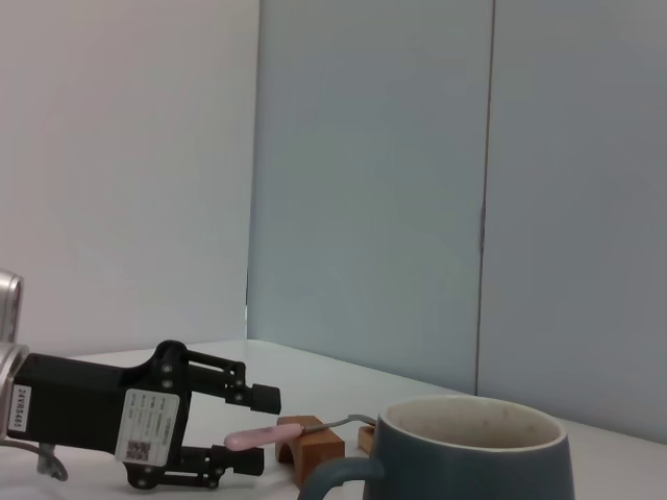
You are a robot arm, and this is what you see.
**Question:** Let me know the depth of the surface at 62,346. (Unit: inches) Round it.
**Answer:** Roughly 30 inches from the viewpoint.

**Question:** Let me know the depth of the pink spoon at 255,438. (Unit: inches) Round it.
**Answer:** Depth: 15 inches.

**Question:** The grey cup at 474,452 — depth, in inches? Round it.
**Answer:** Around 9 inches.

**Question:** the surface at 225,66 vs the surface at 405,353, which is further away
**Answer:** The surface at 225,66 is deeper.

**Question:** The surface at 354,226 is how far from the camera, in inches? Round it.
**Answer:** It's 32 inches away.

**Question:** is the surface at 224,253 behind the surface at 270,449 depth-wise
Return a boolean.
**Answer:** True

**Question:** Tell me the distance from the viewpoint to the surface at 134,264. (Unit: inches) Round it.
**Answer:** About 32 inches from the camera.

